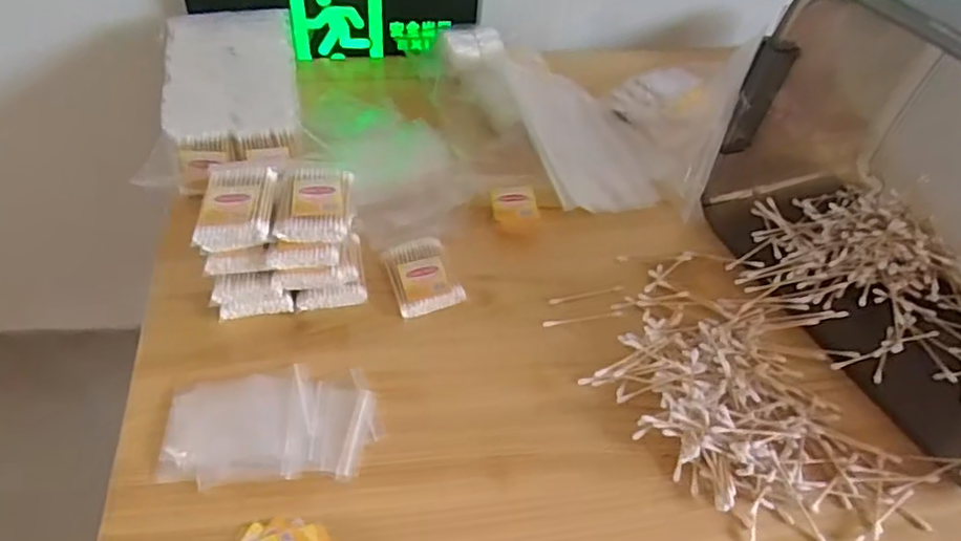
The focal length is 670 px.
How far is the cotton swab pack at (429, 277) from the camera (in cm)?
59.4
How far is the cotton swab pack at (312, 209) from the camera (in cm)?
55.1
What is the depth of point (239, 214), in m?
0.539
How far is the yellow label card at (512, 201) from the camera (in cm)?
64.6
